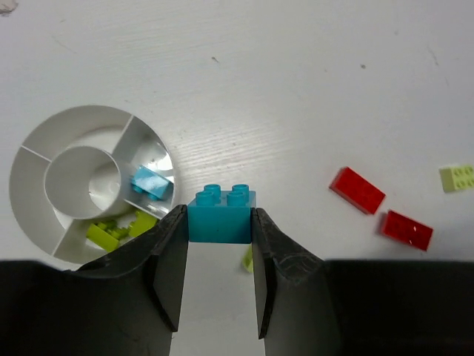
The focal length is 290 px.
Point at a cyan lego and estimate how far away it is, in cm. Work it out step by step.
Position in the image: (218, 213)
Endpoints: (188, 212), (250, 214)
Size in pixels = √((250 - 188)² + (214 - 212)²) = 62 px
Physical size ≈ 3.0 cm
Depth = focal length × physical size / size in pixels = 290 × 3.0 / 62 = 14.0 cm
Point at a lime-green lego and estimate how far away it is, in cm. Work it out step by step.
Position in the image: (456, 178)
Endpoints: (456, 167), (459, 190)
Size in pixels = √((459 - 456)² + (190 - 167)²) = 23 px
Physical size ≈ 3.1 cm
Depth = focal length × physical size / size in pixels = 290 × 3.1 / 23 = 39.1 cm
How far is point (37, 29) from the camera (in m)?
0.360
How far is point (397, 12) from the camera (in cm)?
41.3
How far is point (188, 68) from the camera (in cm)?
37.6
